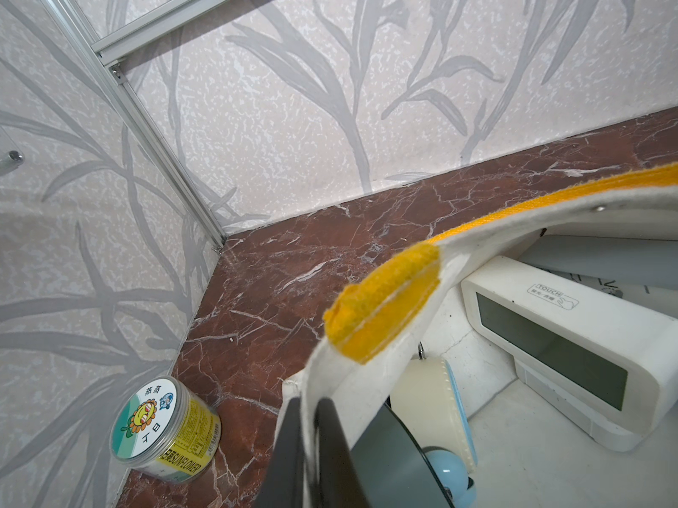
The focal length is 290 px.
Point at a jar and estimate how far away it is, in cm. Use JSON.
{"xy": [166, 432], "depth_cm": 28.5}
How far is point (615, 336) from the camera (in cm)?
18.3
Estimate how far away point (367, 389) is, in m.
0.11
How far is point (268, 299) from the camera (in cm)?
49.2
